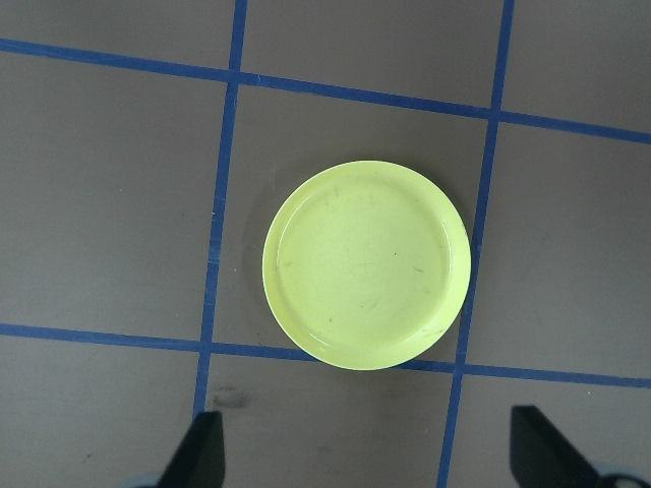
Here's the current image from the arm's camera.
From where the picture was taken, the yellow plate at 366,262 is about 16.8 in away.
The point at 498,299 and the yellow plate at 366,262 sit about 5.2 in from each other.
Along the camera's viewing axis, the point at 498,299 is 17.6 in out.
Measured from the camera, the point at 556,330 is 17.9 in away.
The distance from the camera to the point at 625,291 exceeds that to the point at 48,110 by 2.7 in.
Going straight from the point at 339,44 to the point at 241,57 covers 3.3 in.
